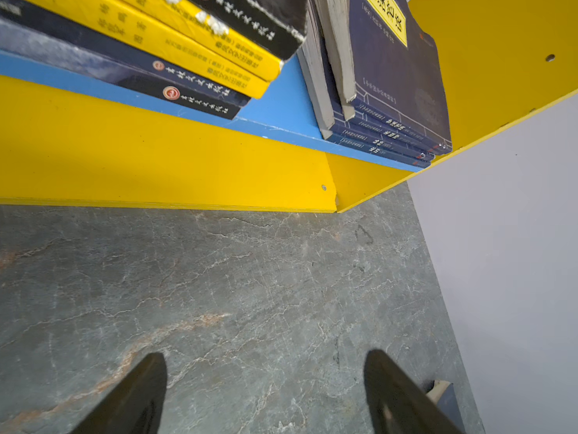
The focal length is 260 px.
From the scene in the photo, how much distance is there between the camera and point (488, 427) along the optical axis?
1.725ft

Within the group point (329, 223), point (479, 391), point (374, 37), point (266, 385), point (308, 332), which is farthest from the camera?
point (479, 391)

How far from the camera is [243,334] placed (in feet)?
0.883

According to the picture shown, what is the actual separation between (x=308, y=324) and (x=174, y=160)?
24.0 cm

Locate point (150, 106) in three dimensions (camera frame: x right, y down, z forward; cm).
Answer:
(-7.4, -5.6, 13.4)

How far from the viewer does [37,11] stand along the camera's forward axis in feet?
0.268

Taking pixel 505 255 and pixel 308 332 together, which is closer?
pixel 308 332

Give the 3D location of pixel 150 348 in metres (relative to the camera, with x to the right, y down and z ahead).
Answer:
(-0.118, 0.104, 0.210)

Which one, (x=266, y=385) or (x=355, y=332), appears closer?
(x=266, y=385)

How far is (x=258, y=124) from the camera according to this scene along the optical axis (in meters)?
0.177

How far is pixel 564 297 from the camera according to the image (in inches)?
19.49

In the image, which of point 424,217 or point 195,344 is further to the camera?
point 424,217

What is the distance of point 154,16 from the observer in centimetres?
9.1

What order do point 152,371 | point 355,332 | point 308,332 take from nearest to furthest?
point 152,371 → point 308,332 → point 355,332

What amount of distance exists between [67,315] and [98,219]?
76 mm

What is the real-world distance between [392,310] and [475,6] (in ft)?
1.275

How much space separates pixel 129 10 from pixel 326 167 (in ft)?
1.266

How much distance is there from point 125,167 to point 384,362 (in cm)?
25.4

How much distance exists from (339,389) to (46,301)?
313 mm

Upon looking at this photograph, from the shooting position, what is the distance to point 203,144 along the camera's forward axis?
30.3 cm

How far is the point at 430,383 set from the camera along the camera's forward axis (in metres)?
0.453

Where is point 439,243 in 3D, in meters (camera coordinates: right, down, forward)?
(0.328, 0.054, 0.623)

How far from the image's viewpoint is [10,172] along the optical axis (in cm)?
17.8
